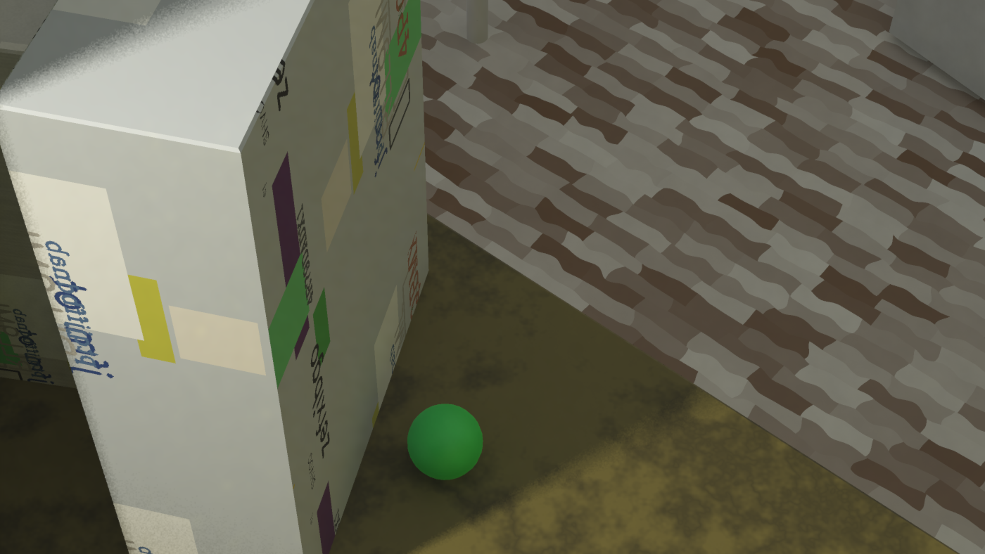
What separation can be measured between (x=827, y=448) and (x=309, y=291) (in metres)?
1.299

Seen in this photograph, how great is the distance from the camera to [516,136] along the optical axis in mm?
1992

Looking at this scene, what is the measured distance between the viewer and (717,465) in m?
0.593

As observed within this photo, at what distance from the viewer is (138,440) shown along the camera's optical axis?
19.60 inches

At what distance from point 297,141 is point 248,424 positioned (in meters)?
0.094

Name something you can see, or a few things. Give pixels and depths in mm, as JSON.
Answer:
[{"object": "ball", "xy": [445, 441], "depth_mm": 569}]

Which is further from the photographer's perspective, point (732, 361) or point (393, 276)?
point (732, 361)

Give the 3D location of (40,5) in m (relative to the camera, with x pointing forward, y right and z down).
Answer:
(0.493, -0.139, -0.083)

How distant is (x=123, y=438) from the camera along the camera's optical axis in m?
0.499

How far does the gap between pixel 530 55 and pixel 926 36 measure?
1.672 feet

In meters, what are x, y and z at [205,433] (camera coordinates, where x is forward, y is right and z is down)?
(0.485, -0.087, 0.047)

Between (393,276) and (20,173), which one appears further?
(393,276)

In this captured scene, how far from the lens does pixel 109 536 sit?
571mm

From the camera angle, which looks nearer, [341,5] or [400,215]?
[341,5]

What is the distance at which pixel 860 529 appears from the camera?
1.890 feet

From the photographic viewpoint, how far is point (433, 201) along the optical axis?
1.919m

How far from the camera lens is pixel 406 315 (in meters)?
0.624

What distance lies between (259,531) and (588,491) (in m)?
0.127
